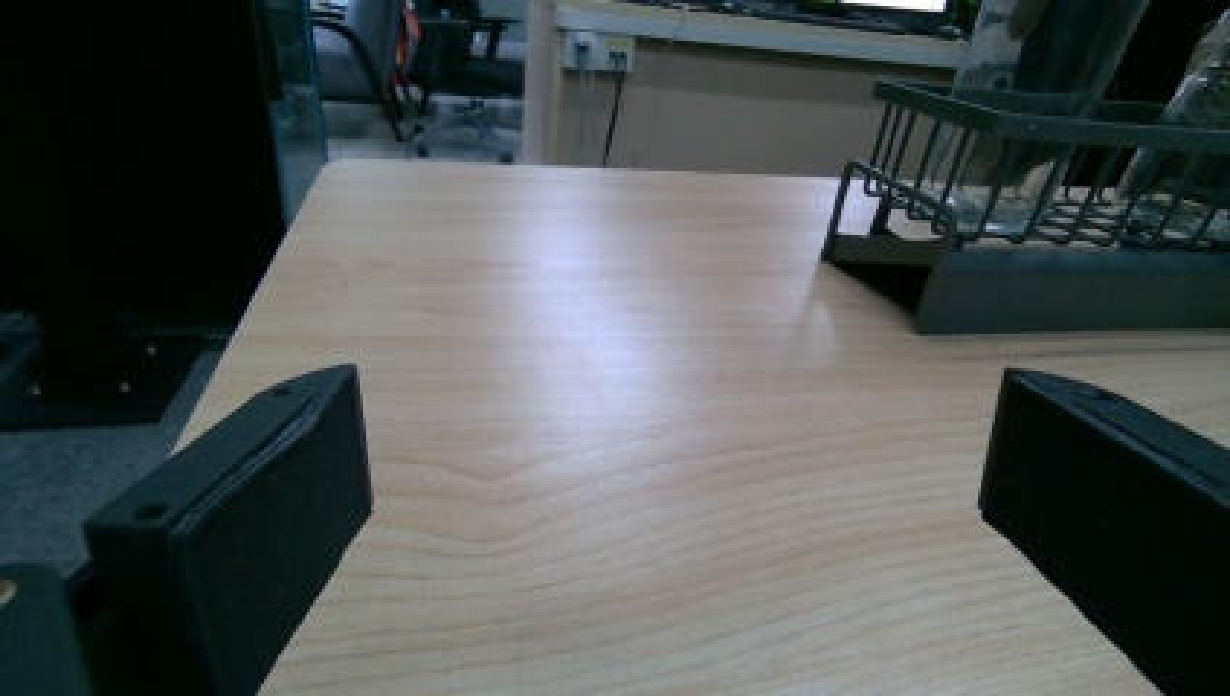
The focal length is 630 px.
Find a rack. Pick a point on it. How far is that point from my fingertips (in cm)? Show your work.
Where the fingertips would meet: at (668, 390), depth ≈ 11.4 cm
Rack: at (1010, 247), depth ≈ 30.3 cm
Forward = object depth - fingertip depth = 30.3 - 11.4 = 18.9 cm
Right of the fingertips ≈ 18.2 cm
Down from the fingertips ≈ -5.6 cm
Total distance = √(forward² + right² + down²) = √(18.9² + 18.2² + (-5.6)²) = 26.8 cm
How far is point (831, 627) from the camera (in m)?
0.157
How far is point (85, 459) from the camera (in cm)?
104.8
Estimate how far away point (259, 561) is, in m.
0.064
